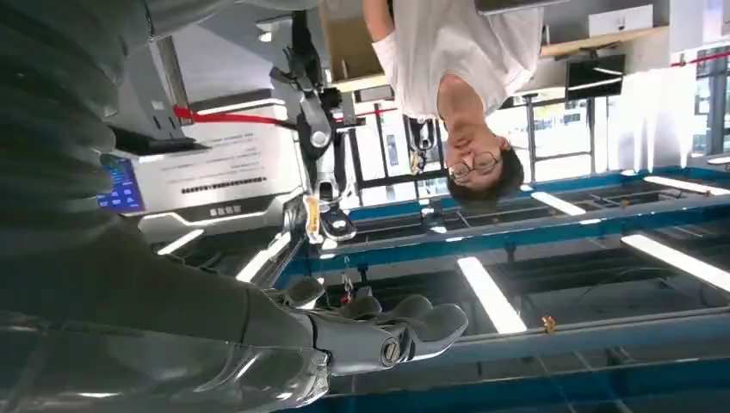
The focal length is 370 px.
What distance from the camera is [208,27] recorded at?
3294 millimetres

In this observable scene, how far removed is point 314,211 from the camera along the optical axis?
2233mm

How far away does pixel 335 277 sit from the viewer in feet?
16.975
